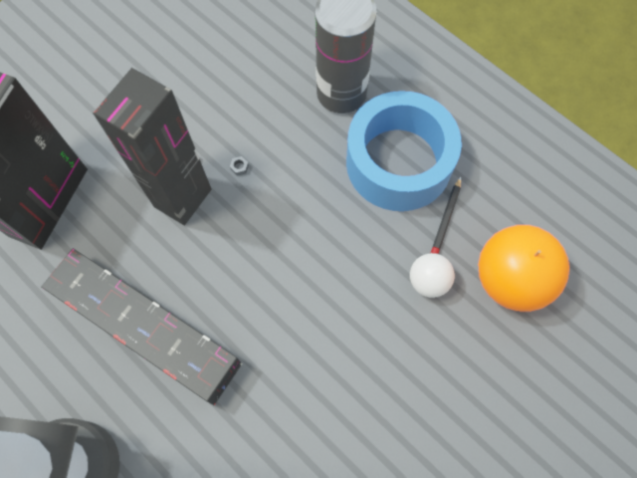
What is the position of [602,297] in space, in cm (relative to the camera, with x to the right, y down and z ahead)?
(26.6, 5.4, 58.8)

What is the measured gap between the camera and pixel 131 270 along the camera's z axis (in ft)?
1.969

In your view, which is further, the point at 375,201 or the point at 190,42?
the point at 190,42

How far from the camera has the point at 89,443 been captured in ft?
1.684

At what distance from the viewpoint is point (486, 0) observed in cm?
185.1

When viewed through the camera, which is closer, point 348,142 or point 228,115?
point 348,142

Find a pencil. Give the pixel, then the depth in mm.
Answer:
(446, 218), 608 mm

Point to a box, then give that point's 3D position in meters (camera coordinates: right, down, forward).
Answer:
(0,156), at (-0.254, -0.066, 0.502)

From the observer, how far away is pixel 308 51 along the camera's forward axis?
2.243 feet

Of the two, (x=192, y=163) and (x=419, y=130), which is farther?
(x=419, y=130)

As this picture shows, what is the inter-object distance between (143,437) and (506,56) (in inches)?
61.93

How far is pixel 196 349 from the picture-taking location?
536 millimetres

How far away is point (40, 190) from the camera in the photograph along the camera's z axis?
22.44 inches

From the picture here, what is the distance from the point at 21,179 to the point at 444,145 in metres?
0.379

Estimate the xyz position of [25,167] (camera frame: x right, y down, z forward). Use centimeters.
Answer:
(-25.1, -6.1, 53.7)

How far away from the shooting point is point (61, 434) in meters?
0.441

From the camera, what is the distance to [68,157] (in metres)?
0.594

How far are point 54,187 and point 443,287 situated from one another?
14.65 inches

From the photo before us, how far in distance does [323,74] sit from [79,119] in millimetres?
264
